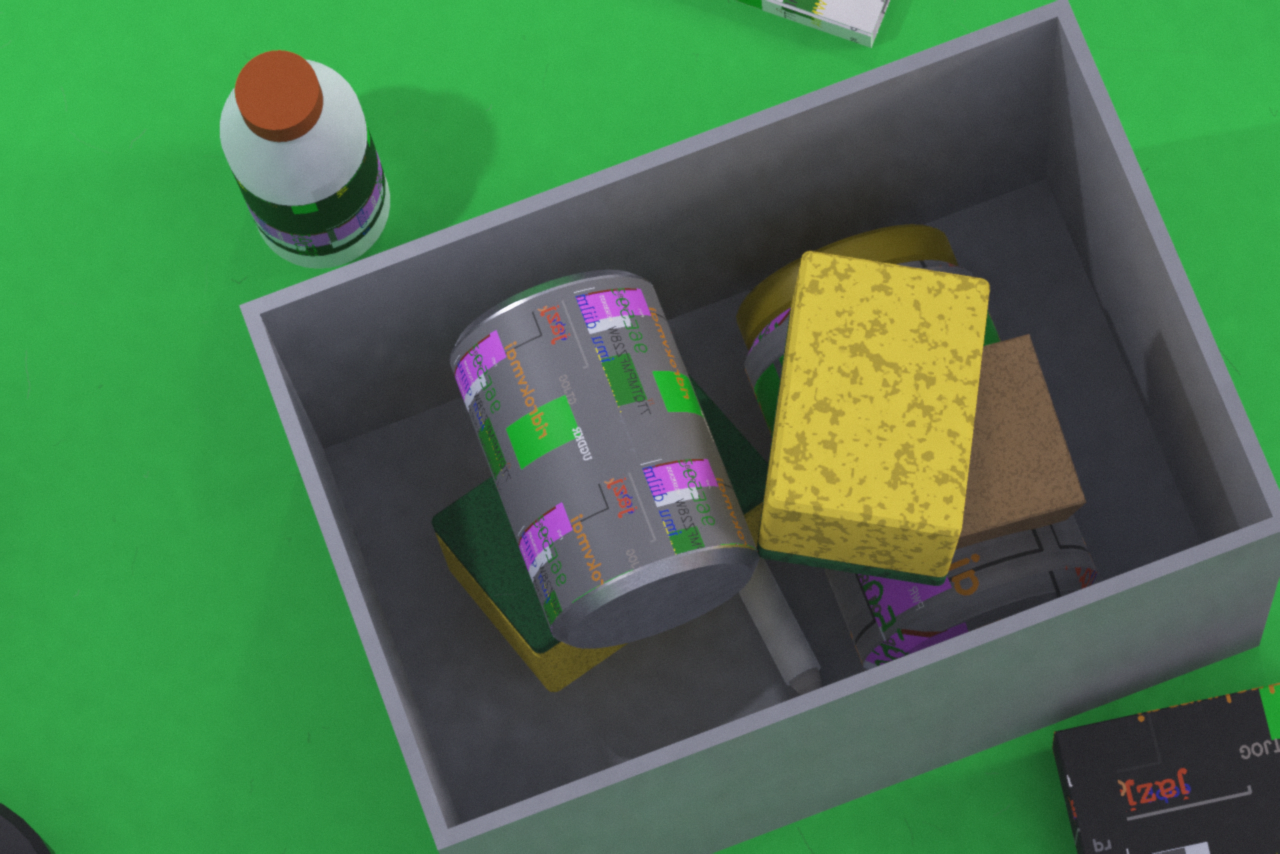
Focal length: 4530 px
Operator: I want to know how far the bottle at pixel (304, 160) is from the camera. Give it in m. Tell me briefly.
Robot: Roughly 1.62 m from the viewpoint.
Operator: How far does the spot at pixel (796, 17) lie from the point of view of this shot? Give it in m. Answer in a sentence.
Robot: I'd say 1.72 m.
Operator: Give me the range from the camera to the sponge at pixel (874, 419). Give it in m. Tell me briefly.
Robot: Depth: 1.50 m.
Operator: I need to know if the can at pixel (603, 459) is closer than 0.6 m to the camera.
Robot: no
Operator: How far off is the spot at pixel (551, 743) from whoever took this picture? Give it in m. Answer in a sentence.
Robot: It's 1.65 m away.
Operator: Find the real distance, not the image one, between the can at pixel (603, 459) and the sponge at pixel (874, 419). Give it in m. Tell me briefly.
Robot: Looks like 0.09 m.
Operator: Depth estimate for the spot at pixel (437, 313), please. Give it in m. Tell me briefly.
Robot: About 1.59 m.
Operator: Compute the depth of the spot at pixel (368, 245) in camera coordinates. Give it in m. Tell me briefly.
Robot: Close to 1.71 m.
